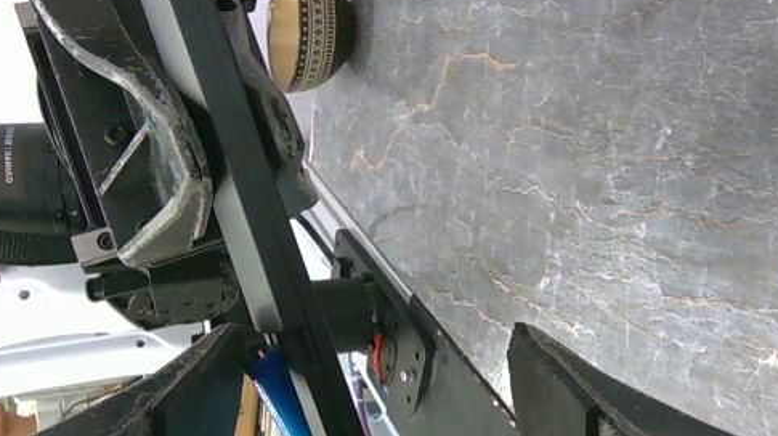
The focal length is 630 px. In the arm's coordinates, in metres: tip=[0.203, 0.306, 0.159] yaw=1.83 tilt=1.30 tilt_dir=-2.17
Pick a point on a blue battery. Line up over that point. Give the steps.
Blue battery: pixel (270, 374)
Where the gripper would land: (374, 335)
Gap right in the picture: about -0.004 m
Gap up in the picture: about -0.008 m
Picture right, in the arm's axes = (cos(yaw), sin(yaw)) = (cos(1.83), sin(1.83)) = (-0.256, 0.967)
Picture up, in the arm's axes = (-sin(yaw), cos(yaw)) = (-0.967, -0.256)
Move = gap right * picture right + gap up * picture up = -0.004 * (-0.256, 0.967) + (-0.008) * (-0.967, -0.256) = (0.009, -0.002) m
Goal = tip + move = (0.203, 0.306) + (0.009, -0.002) = (0.212, 0.304) m
Length of the move = sqrt(0.009^2 + (-0.002)^2) = 0.009 m
Lined up before the move (within 0.02 m)? 0.009 < 0.02, so yes
